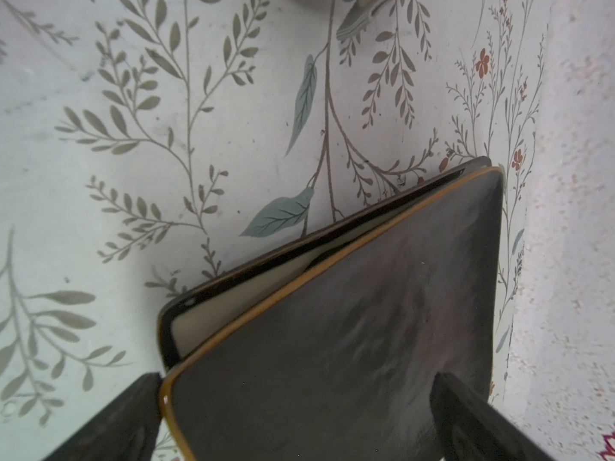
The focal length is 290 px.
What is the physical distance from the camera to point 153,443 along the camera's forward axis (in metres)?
0.088

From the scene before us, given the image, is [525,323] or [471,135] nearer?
[471,135]

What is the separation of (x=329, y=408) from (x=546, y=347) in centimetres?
34.7

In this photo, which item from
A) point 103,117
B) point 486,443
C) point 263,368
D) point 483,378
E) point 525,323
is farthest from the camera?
point 525,323

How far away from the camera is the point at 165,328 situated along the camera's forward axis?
0.101m

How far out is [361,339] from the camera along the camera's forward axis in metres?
0.148

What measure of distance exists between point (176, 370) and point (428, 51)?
19.0 cm

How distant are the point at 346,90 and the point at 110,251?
0.121 m

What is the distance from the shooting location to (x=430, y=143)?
18.3 cm

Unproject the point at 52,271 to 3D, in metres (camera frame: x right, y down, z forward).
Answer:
(-0.086, 0.013, 0.095)

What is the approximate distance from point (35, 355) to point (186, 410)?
56 millimetres

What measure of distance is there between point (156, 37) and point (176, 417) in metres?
0.120

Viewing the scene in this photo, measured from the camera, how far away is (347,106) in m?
0.143

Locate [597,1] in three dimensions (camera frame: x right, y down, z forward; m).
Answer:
(0.228, -0.168, 0.233)

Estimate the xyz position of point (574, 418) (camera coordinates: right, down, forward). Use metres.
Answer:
(0.315, 0.207, 0.357)

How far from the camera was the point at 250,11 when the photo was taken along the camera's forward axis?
0.109 metres

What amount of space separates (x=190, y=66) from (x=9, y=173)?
0.065 meters

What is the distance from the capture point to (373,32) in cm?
14.1

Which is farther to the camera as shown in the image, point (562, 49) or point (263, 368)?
point (562, 49)

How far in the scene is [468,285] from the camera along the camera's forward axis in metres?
0.193

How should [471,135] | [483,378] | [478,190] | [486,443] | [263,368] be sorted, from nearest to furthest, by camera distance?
[486,443], [263,368], [478,190], [471,135], [483,378]

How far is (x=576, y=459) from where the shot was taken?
1.221ft

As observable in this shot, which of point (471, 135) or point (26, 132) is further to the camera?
point (471, 135)
